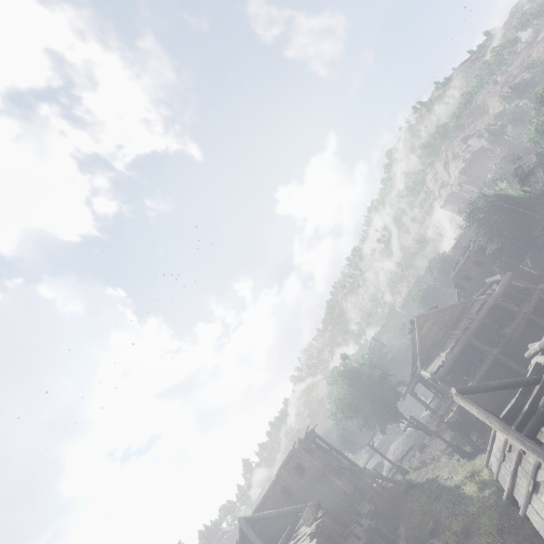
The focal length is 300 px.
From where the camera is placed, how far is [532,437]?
1399cm

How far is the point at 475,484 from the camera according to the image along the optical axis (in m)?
20.4

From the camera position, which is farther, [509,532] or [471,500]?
[471,500]

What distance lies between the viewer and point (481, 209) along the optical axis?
106 ft

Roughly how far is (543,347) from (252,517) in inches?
893

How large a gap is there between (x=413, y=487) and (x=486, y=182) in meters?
32.0

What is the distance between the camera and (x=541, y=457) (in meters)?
11.0

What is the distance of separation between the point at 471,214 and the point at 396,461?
33.2 metres

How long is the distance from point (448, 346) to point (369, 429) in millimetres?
14924

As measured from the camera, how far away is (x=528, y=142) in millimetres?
38076

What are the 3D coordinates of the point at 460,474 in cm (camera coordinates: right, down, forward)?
(1369, 1466, 2188)

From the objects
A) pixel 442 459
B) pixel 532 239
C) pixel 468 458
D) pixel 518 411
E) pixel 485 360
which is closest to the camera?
pixel 518 411

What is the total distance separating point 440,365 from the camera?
91.5 feet

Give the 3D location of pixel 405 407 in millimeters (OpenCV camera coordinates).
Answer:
(29947, 30238, 67388)

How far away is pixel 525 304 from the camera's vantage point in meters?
25.8

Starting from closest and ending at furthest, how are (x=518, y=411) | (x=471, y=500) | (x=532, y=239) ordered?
(x=518, y=411) < (x=471, y=500) < (x=532, y=239)

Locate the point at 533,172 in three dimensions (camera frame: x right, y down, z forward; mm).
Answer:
(27317, -10423, 31023)

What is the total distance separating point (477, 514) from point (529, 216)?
27847 mm

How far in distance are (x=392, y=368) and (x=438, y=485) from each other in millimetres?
50613

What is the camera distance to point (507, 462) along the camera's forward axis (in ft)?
49.2

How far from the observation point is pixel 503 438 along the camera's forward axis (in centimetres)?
1643

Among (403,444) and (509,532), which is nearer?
(509,532)

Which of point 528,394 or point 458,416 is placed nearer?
point 528,394
